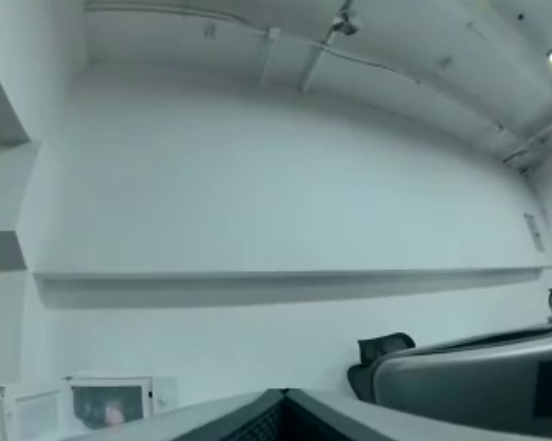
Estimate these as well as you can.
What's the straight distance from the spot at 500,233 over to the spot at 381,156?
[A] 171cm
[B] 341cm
[A] 171cm
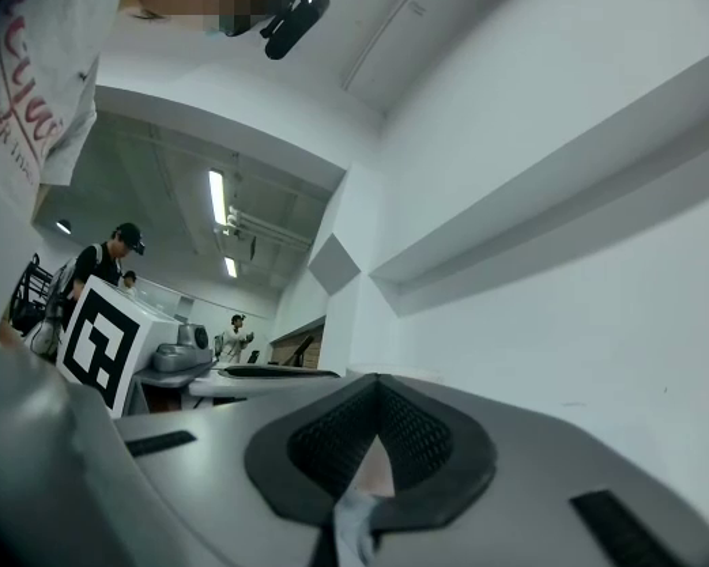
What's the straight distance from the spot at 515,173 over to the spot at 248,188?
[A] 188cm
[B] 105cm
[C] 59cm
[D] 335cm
[D] 335cm
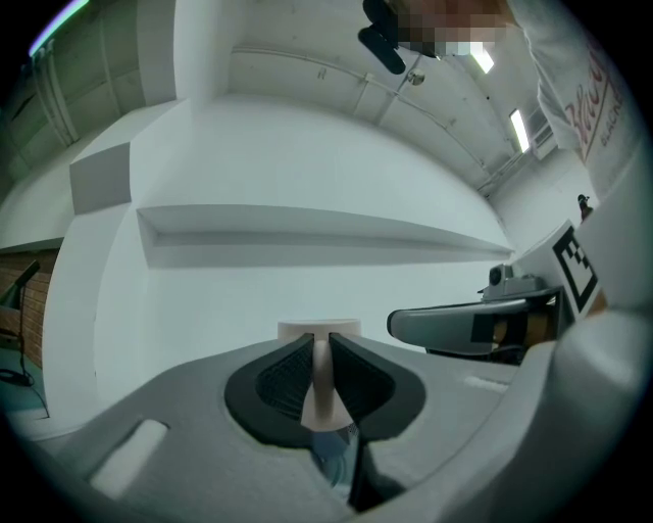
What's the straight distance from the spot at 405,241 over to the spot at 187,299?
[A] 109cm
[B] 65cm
[A] 109cm
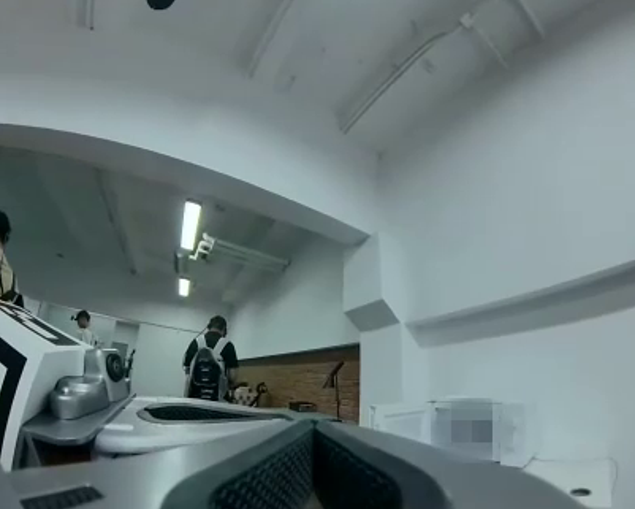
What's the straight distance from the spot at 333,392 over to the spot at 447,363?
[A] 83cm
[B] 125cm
[B] 125cm
